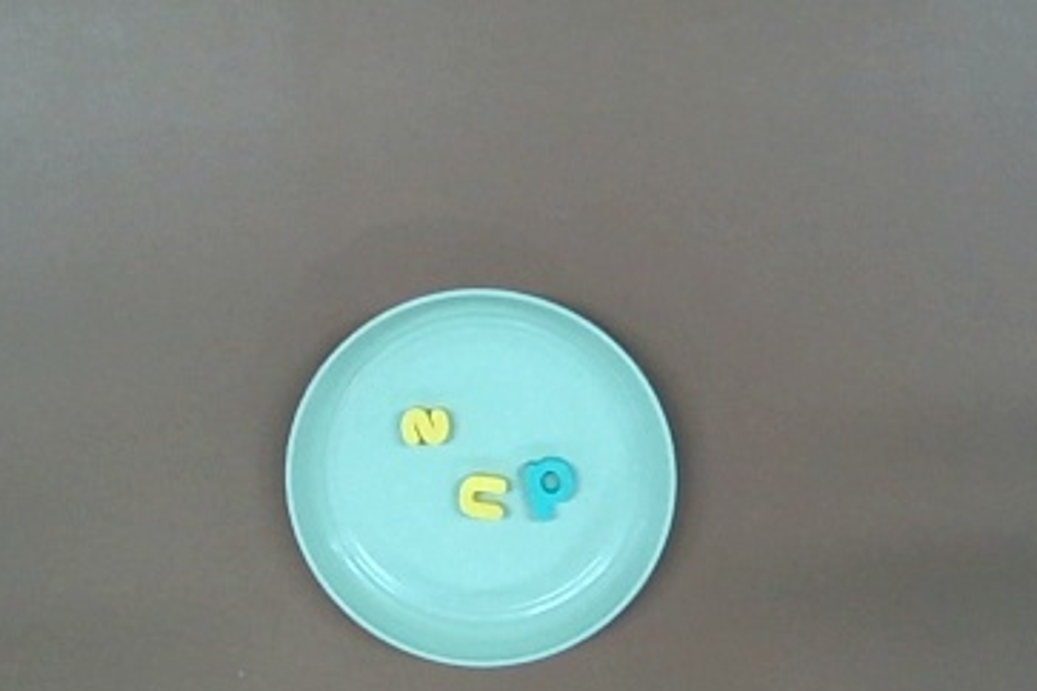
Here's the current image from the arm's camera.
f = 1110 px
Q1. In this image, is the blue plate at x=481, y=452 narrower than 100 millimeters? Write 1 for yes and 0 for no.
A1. 0

